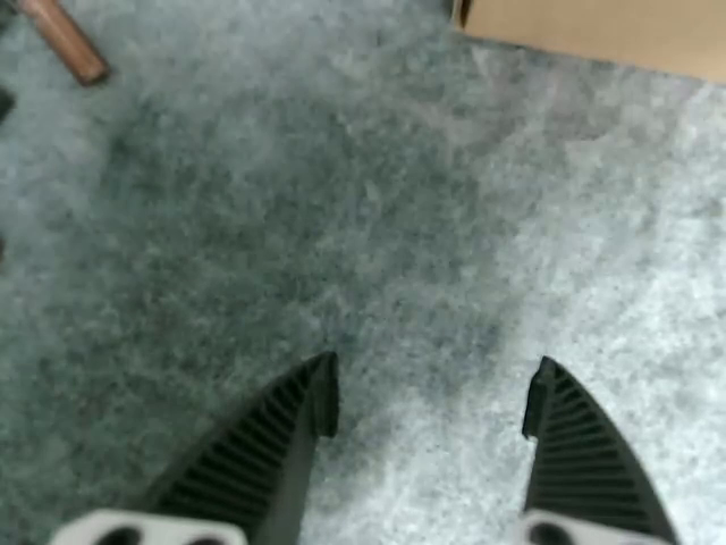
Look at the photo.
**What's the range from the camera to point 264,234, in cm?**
13.5 centimeters.

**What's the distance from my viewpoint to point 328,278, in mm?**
133 millimeters.

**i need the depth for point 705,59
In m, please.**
0.132 meters.

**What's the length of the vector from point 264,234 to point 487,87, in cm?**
7.2 centimeters.

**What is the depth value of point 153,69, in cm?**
14.2 centimeters.

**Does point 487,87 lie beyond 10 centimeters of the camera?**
Yes.

